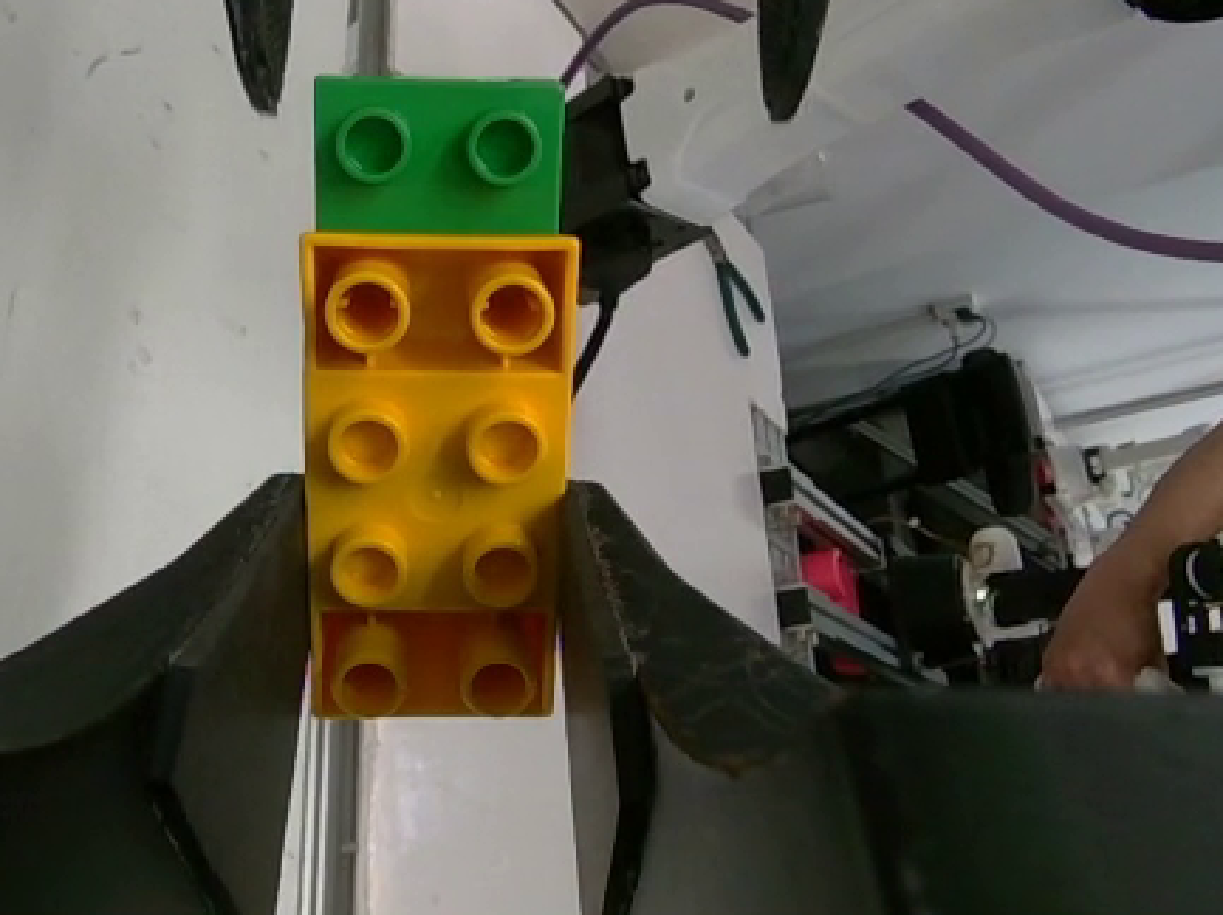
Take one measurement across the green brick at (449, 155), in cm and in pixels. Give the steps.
Actual size ~ 3.1 cm
Endpoints: (314, 155), (560, 155)
Apparent size = 560 - 314 = 246 px
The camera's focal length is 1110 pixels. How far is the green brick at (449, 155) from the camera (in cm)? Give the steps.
Distance = focal length * actual size / apparent size = 1110 * 3.1 / 246 = 14.0 cm
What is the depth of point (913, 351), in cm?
243.4
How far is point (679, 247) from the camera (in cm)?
52.0
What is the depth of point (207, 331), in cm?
44.8
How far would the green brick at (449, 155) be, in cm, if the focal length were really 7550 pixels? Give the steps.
Distance = focal length * actual size / apparent size = 7550 * 3.1 / 246 = 95.1 cm
